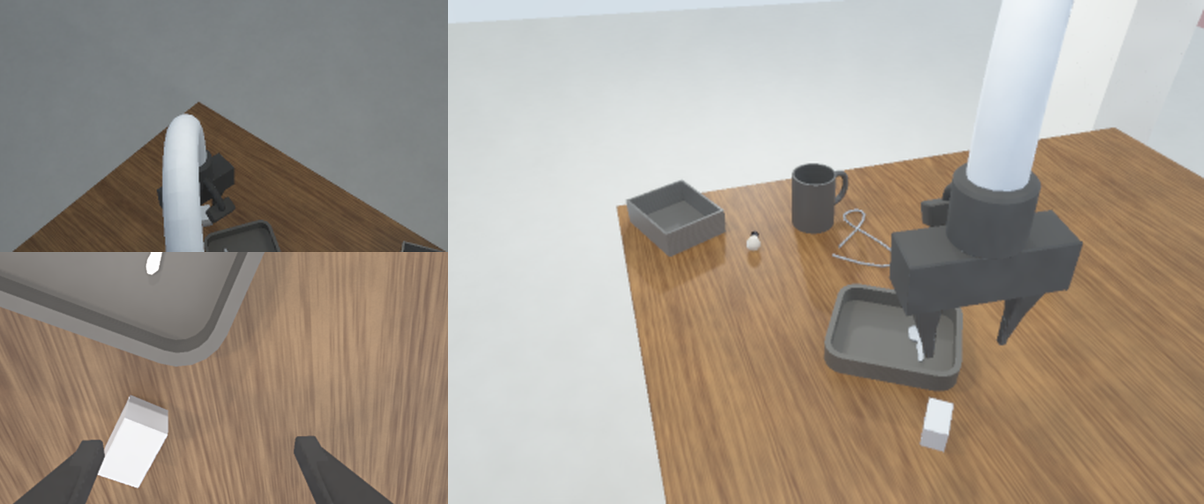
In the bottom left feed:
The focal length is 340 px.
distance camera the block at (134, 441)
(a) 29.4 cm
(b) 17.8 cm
(b)
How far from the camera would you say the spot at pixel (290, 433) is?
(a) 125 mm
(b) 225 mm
(b)
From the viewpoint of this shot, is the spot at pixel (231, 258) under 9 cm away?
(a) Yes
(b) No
(b)
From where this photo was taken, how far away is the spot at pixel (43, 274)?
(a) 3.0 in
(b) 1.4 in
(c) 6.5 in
(c)
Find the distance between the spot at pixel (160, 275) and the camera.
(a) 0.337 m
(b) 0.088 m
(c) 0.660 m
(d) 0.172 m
(d)
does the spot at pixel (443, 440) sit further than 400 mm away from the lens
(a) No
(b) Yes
(a)
